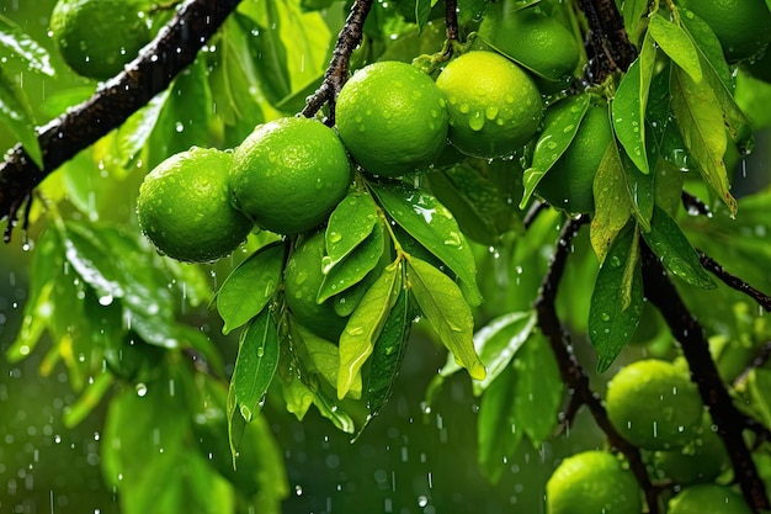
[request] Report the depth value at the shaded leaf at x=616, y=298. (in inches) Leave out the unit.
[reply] 30.7
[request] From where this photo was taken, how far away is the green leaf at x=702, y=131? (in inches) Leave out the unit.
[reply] 29.0
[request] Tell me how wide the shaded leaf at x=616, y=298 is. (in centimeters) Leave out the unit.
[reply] 2.4
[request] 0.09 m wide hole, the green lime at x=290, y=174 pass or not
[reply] yes
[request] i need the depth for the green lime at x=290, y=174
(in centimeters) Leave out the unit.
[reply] 71.1
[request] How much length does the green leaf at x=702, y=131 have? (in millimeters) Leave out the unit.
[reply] 68
